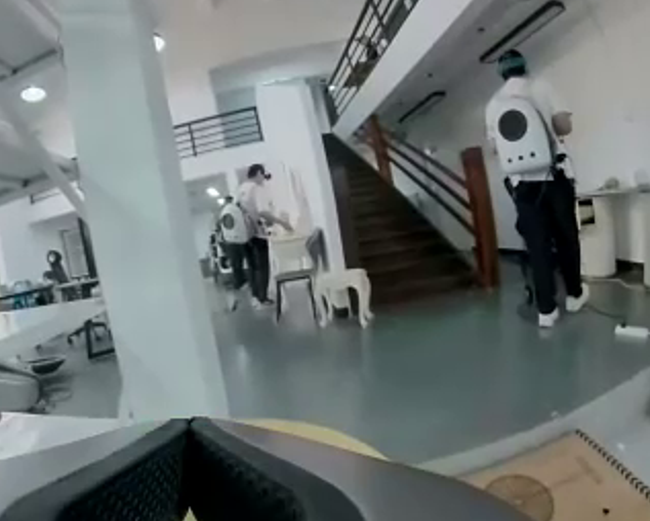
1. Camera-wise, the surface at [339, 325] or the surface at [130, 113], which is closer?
surface at [130, 113]
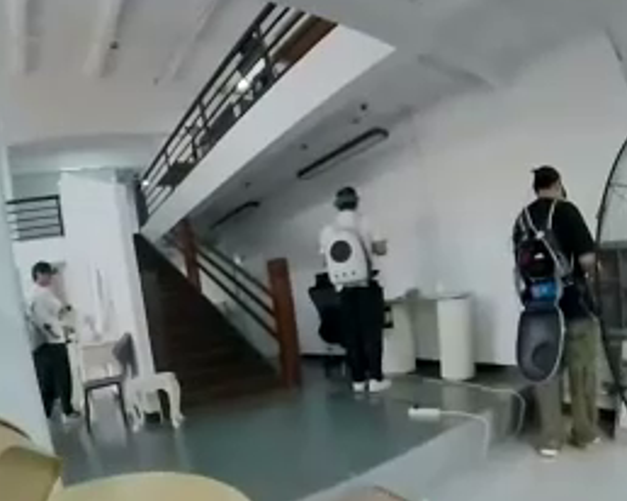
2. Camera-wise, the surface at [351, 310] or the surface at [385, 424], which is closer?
surface at [385, 424]
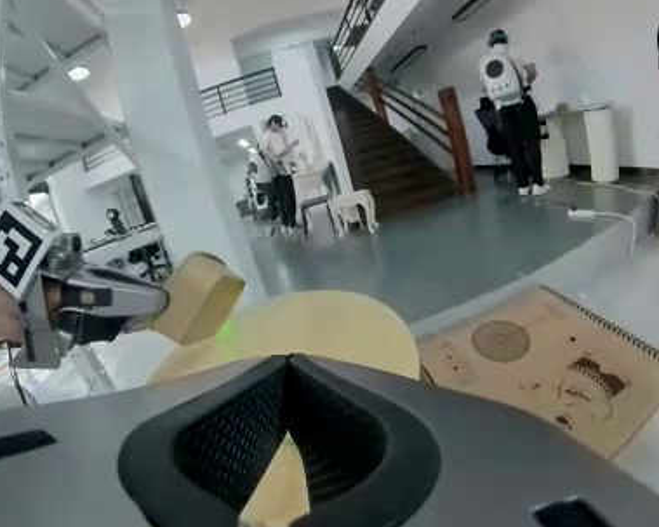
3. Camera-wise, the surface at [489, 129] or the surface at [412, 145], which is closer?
surface at [489, 129]
